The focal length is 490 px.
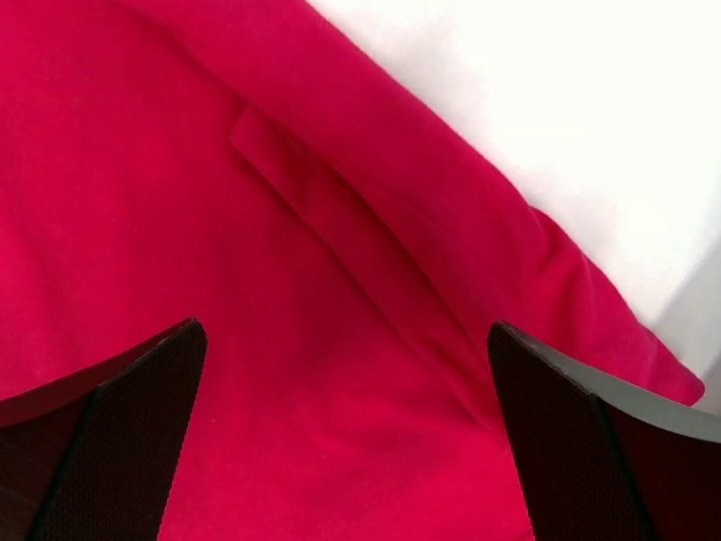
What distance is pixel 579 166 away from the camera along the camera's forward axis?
19.3 cm

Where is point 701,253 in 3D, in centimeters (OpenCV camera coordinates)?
(14.9, -0.8, 21.2)

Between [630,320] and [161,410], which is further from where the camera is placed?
[630,320]

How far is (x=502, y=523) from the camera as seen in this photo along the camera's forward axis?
8.29 inches

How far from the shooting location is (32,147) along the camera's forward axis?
15.2cm

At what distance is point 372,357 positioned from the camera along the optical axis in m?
0.186

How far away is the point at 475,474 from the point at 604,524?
0.412 ft

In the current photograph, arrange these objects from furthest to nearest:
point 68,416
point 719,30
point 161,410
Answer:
point 719,30, point 161,410, point 68,416

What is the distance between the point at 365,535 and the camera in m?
0.199

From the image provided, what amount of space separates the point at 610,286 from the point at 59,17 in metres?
0.211

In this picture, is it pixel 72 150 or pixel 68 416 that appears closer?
pixel 68 416

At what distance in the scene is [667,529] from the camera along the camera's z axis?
0.068 m

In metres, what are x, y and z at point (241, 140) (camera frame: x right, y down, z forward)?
(-0.039, -0.043, 0.159)

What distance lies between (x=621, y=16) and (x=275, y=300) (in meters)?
0.172

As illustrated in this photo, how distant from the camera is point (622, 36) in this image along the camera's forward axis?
0.621 feet

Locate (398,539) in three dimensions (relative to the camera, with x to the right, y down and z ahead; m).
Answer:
(0.016, 0.113, 0.202)

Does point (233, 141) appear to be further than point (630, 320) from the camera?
No

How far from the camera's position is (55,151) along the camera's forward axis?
0.154 meters

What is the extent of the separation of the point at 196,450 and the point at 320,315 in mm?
69

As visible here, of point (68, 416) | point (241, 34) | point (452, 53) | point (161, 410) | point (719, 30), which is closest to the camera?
point (68, 416)

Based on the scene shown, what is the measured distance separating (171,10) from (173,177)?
5.1cm

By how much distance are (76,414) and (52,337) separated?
0.325 ft

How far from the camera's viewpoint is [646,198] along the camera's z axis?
202 millimetres
